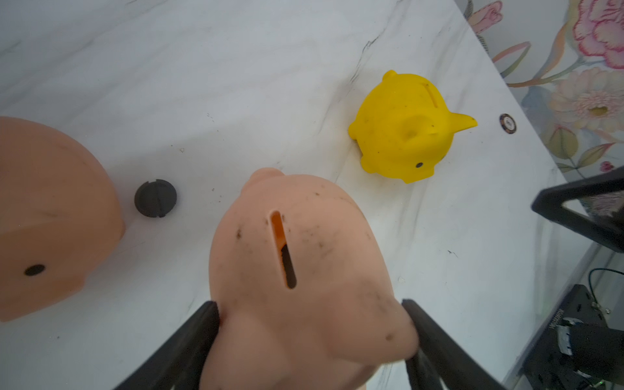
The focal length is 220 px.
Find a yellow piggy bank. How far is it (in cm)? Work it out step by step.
Location: (404, 126)
Edges: (365, 99), (439, 161)
Apparent span = √((439 - 365)² + (161 - 99)²) = 97 px
Physical span ≈ 10.4 cm
Depth = focal length · physical span / apparent span = 220 · 10.4 / 97 = 23.6 cm
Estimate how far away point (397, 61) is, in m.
0.37
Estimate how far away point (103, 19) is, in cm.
24.2
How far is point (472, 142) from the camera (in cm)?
38.1
